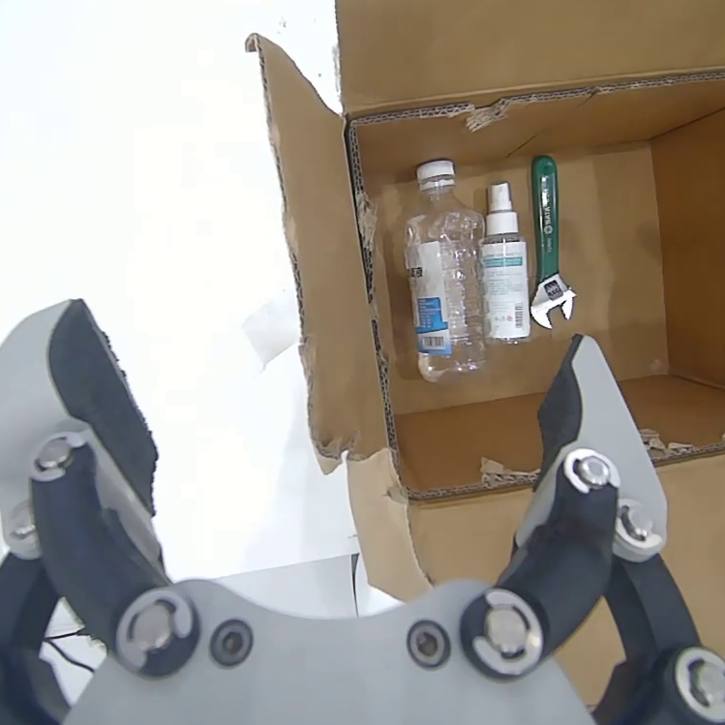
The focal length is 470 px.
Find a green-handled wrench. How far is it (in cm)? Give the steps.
Position in the image: (551, 289)
Edges: (553, 307), (554, 161)
Size in pixels = sqrt((554 - 553)^2 + (307 - 161)^2) = 146 px
Real size: about 13.4 cm
Distance from the camera = focal length * real size / size in pixels = 470 * 13.4 / 146 = 43.1 cm
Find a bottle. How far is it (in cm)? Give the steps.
Position in the image: (443, 236)
Edges: (408, 271), (479, 270)
Size in pixels = sqrt((479 - 408)^2 + (271 - 270)^2) = 71 px
Real size: about 6.1 cm
Distance from the camera = focal length * real size / size in pixels = 470 * 6.1 / 71 = 40.4 cm
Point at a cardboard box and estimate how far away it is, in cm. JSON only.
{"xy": [633, 5], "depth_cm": 22.0}
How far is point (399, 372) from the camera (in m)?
0.44
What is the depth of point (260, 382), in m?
0.44
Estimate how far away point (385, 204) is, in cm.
42.6
